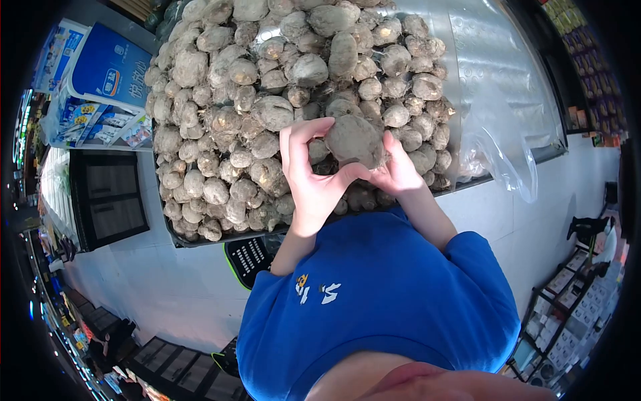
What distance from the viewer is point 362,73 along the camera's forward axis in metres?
0.306

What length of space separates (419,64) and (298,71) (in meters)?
0.220

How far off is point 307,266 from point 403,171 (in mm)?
185

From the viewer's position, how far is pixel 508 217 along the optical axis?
1273 millimetres

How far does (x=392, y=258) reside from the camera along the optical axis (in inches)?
9.94

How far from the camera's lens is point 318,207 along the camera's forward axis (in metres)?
0.229

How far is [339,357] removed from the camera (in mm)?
155

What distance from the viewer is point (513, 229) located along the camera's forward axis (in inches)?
50.51

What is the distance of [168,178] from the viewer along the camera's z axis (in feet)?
1.218

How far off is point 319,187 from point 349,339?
0.542 ft

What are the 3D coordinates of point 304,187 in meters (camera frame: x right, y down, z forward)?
(-0.019, -0.005, 0.206)

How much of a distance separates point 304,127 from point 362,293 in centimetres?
19.2

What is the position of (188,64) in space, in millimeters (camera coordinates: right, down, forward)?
(-238, -228, 252)

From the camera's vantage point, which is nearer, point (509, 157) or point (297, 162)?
point (297, 162)

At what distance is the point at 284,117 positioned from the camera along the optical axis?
11.84 inches

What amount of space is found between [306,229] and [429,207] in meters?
0.188

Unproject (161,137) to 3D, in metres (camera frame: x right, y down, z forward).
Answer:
(-0.384, -0.130, 0.363)

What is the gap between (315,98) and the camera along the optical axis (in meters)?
0.349

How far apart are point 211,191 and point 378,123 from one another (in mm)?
361
